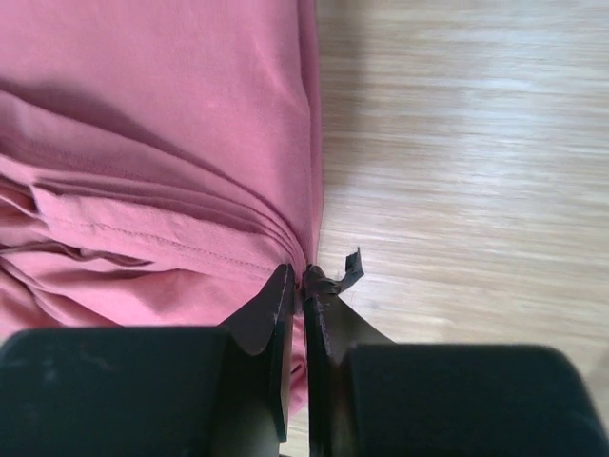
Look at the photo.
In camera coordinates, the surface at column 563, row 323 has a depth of 19.6 centimeters.
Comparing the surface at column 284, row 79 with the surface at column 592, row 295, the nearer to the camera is the surface at column 284, row 79.
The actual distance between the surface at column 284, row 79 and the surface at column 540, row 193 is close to 11.7 centimeters.
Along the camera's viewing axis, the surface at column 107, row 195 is 19.5 centimeters out.
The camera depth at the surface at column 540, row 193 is 15.6 centimeters.
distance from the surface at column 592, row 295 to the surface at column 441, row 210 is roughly 8.9 centimeters
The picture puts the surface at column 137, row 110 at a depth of 17.1 centimeters.
